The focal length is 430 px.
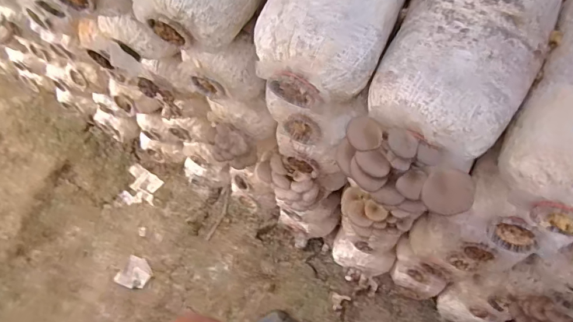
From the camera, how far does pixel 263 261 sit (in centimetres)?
129.1

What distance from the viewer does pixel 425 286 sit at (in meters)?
1.06

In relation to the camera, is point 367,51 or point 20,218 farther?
point 20,218

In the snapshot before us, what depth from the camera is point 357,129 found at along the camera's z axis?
1.526ft

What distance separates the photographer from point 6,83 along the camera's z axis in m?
1.56

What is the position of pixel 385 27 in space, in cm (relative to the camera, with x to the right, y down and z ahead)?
(11.1, -15.0, 47.6)

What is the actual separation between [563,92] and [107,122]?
116.6 cm

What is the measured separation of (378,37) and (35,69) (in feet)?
3.81

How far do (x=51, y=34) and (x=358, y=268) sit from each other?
90.1cm

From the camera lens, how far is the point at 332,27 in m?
0.44

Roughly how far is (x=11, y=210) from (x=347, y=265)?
1.06m

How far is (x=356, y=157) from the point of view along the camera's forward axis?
464 mm

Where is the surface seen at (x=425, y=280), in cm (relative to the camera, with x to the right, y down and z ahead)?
(33.5, 28.8, 102.7)

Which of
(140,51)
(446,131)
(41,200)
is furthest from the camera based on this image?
(41,200)

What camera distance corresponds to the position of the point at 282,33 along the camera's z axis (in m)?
0.45

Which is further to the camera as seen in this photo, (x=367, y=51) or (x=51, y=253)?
(x=51, y=253)

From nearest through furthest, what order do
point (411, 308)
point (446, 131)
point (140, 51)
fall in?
point (446, 131), point (140, 51), point (411, 308)

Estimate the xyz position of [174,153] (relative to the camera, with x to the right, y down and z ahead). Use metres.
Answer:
(-0.327, -0.021, 1.239)

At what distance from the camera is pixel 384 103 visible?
457 millimetres

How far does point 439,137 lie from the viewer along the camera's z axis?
43.3 centimetres

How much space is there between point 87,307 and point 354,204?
3.212 feet

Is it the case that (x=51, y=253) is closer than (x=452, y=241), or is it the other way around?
(x=452, y=241)

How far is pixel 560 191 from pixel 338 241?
77.5 cm
